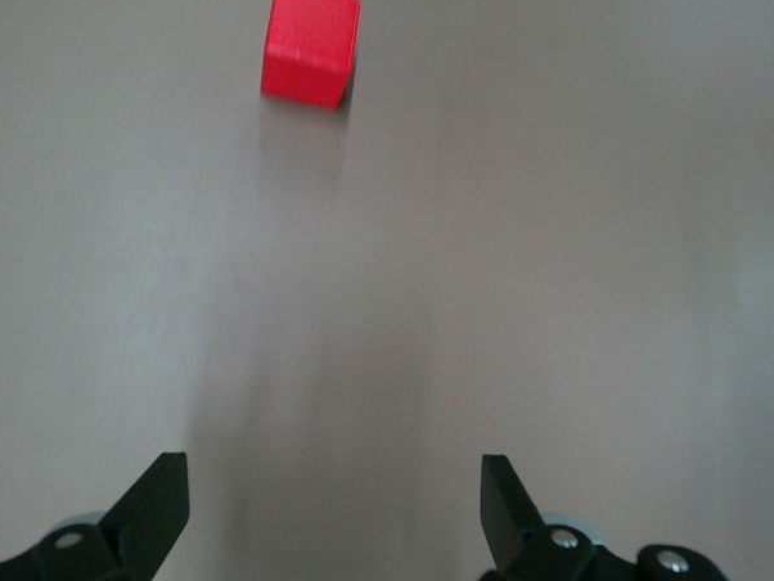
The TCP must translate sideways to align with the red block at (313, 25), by 0.019 m left.
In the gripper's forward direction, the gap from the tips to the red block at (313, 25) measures 0.121 m.
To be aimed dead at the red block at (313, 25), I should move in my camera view up.
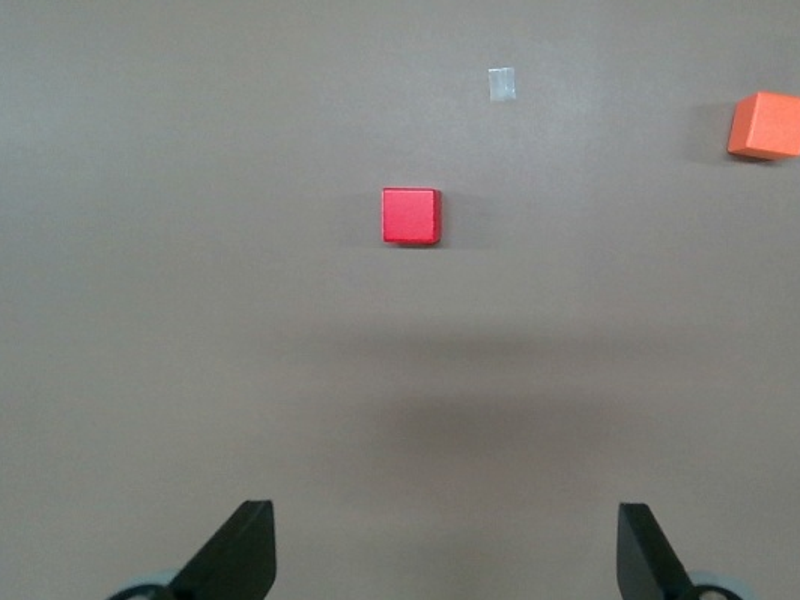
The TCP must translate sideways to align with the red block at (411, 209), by 0.057 m left.
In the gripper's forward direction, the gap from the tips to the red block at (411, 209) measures 0.377 m.
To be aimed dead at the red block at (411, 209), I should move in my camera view up.
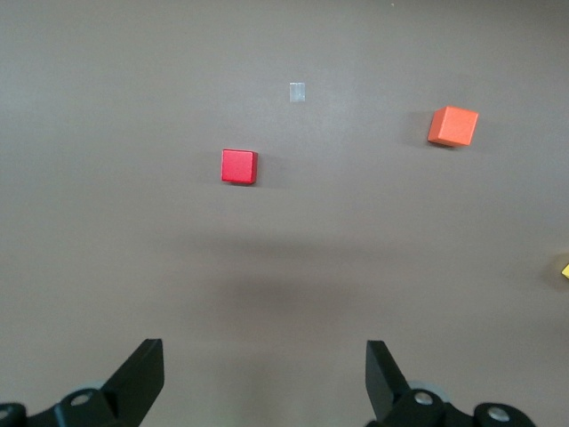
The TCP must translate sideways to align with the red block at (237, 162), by 0.066 m left.
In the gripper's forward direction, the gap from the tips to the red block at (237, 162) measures 0.378 m.
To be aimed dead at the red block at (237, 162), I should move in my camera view up.
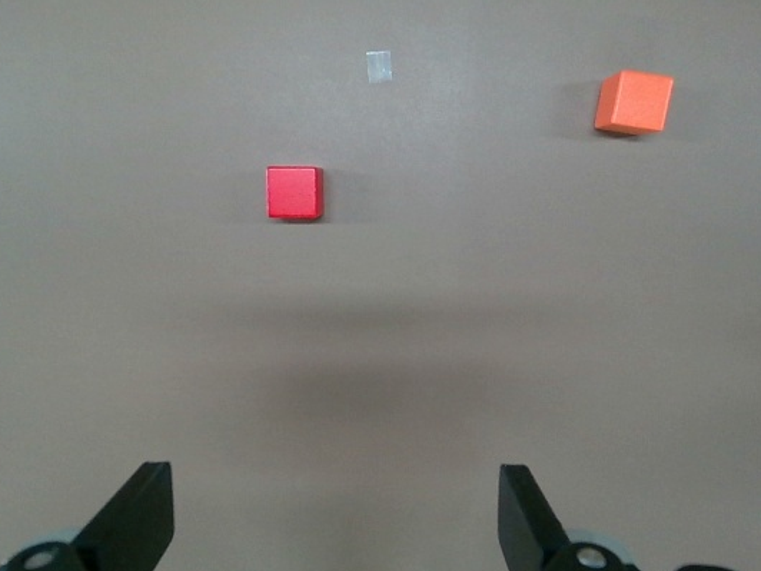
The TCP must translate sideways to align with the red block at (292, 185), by 0.067 m left.
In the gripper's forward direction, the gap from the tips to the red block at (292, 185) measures 0.379 m.
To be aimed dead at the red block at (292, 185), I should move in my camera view up.
